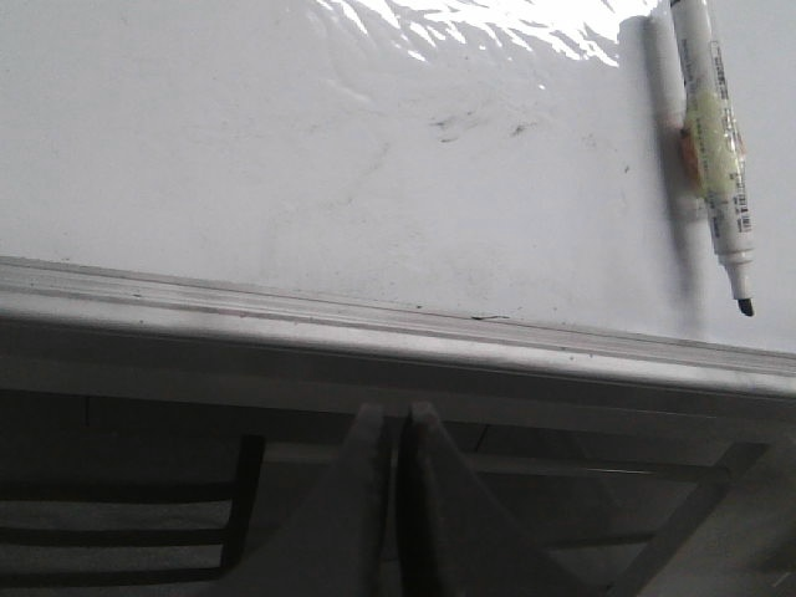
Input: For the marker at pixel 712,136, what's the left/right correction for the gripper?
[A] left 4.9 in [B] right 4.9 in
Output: B
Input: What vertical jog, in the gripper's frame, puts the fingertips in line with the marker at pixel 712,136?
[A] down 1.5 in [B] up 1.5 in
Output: B
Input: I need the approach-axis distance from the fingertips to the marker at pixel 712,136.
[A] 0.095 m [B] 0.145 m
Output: B
